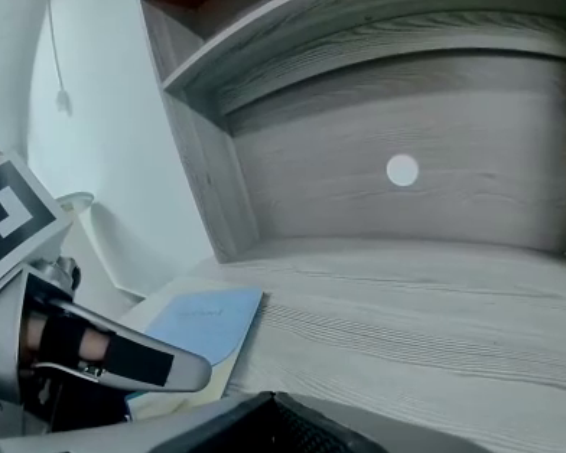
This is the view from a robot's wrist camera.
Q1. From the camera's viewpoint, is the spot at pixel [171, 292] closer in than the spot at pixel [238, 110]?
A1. yep

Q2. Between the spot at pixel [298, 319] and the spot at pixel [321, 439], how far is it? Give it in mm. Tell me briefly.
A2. Approximately 159 mm.

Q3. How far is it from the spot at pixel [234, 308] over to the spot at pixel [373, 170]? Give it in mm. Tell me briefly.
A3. Just about 296 mm.

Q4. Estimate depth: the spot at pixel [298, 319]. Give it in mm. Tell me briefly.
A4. 208 mm or so.

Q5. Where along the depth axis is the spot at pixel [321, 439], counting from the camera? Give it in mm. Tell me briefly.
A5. Depth: 51 mm.

